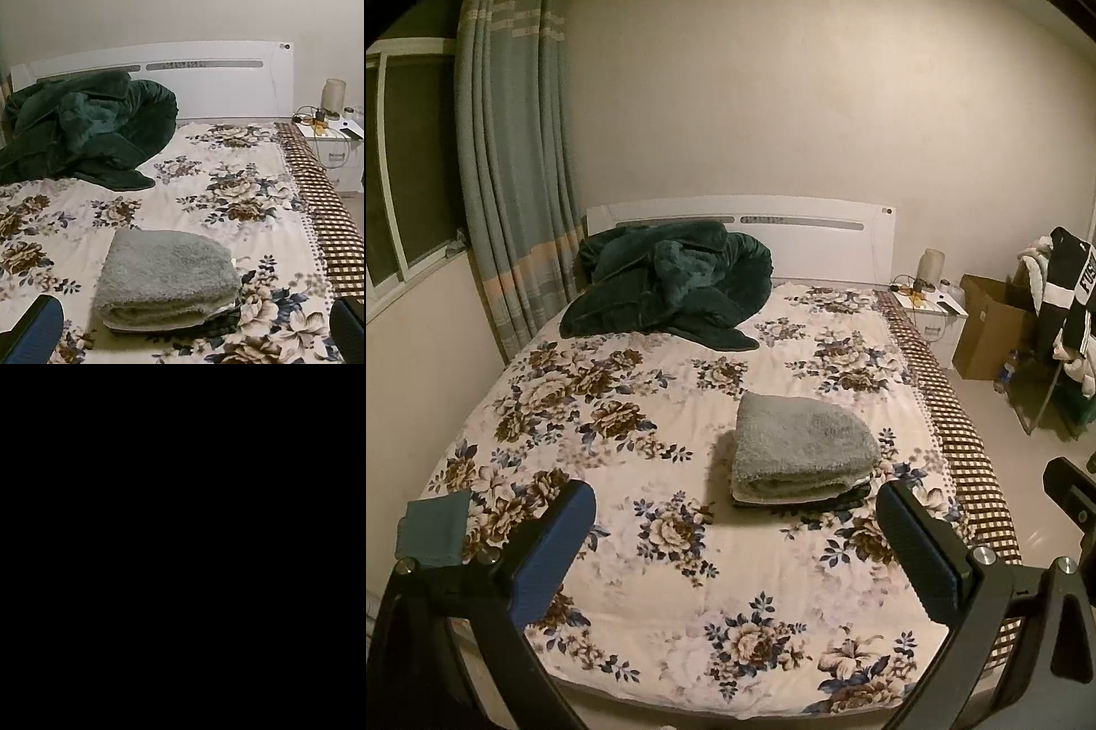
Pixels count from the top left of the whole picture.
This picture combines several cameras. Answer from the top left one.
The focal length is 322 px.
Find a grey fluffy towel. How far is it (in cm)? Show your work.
Pixel: (168, 277)
Edges: (99, 277), (240, 287)
Span in pixels = sqrt((240 - 99)^2 + (287 - 277)^2) = 141 px
Real span ≈ 30.2 cm
Depth = focal length * real span / span in pixels = 322 * 30.2 / 141 = 69.0 cm
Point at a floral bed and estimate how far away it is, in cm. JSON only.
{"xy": [29, 217], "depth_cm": 112.0}
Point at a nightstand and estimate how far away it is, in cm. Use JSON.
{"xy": [341, 143], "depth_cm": 168.8}
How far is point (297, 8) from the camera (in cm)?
153.9
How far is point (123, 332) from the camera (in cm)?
74.2
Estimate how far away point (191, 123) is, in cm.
180.3
